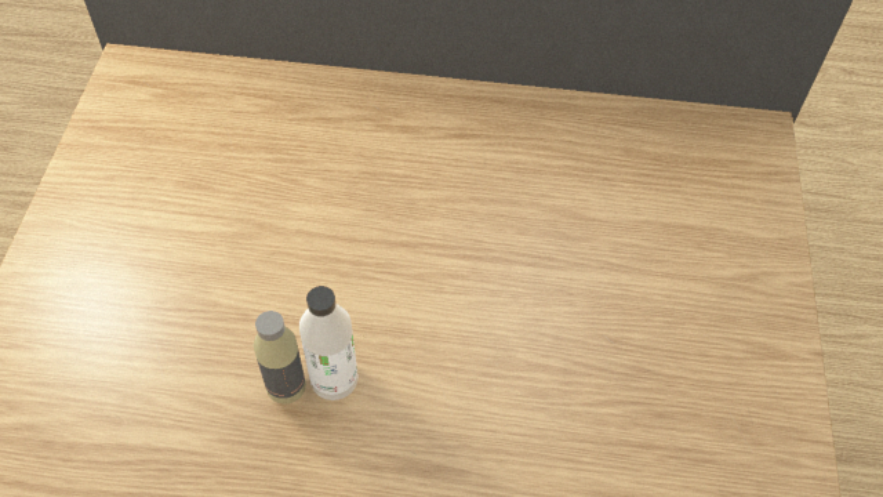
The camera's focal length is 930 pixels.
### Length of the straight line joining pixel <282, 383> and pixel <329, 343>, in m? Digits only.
0.099

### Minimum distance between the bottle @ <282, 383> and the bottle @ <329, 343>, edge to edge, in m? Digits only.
0.005

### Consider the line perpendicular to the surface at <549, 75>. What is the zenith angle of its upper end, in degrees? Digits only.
90

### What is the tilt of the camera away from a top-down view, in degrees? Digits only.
35

